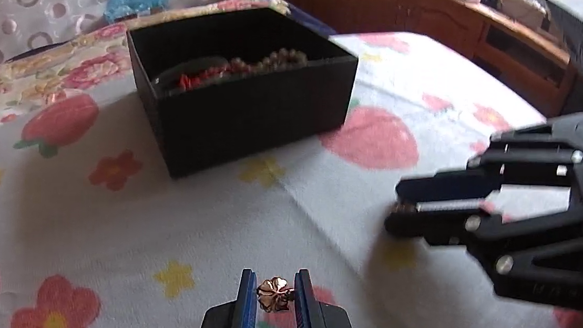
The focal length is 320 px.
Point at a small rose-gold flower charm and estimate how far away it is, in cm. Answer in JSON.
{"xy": [273, 295], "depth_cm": 12.1}
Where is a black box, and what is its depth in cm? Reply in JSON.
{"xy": [261, 115], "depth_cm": 18.1}
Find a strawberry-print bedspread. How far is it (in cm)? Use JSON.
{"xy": [118, 241], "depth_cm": 15.3}
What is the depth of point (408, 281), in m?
0.148
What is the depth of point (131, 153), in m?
0.197
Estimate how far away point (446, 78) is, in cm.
31.3
